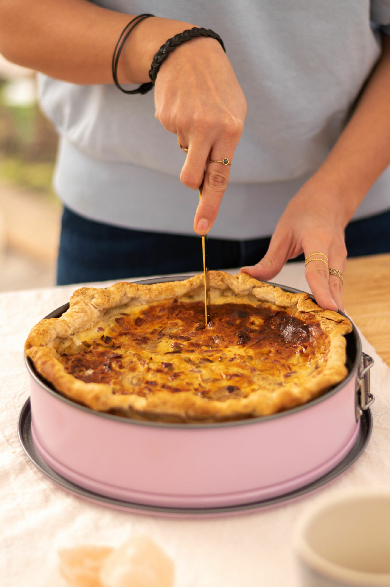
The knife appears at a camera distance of 65.3 centimeters.
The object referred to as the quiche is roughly 24.2 centimeters long.
